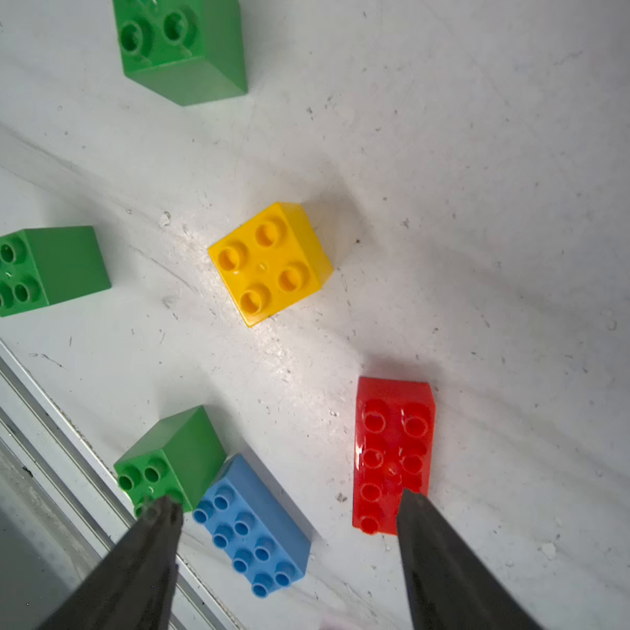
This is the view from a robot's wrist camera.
Prompt: To avoid the attached green cube at <173, 462>, does the gripper go right or left?
Response: right

Prompt: Toward the yellow lego brick at <271, 261>, does the attached green cube at <173, 462> need to move up or down in the image?
Response: up

Prompt: Consider the yellow lego brick at <271, 261>. Is the attached green cube at <173, 462> to its right or its left in the image?
Response: left

